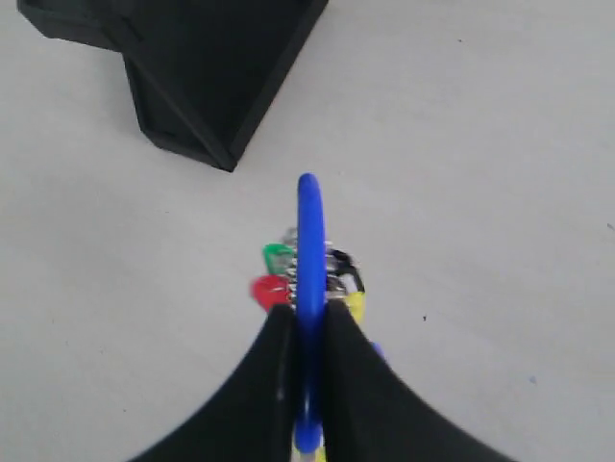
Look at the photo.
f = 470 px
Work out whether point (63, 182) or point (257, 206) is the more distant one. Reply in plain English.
That would be point (63, 182).
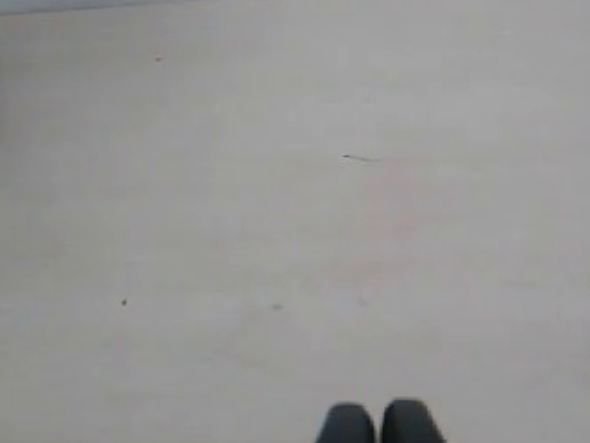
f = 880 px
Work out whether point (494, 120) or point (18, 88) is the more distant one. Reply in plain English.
That would be point (18, 88).
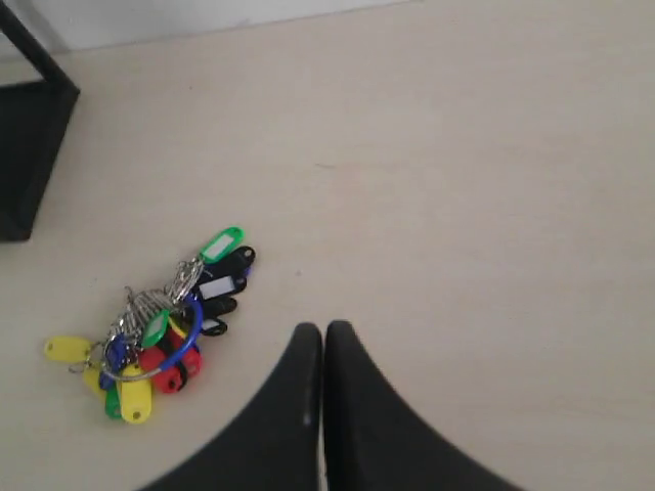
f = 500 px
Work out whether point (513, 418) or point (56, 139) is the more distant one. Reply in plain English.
That would be point (56, 139).
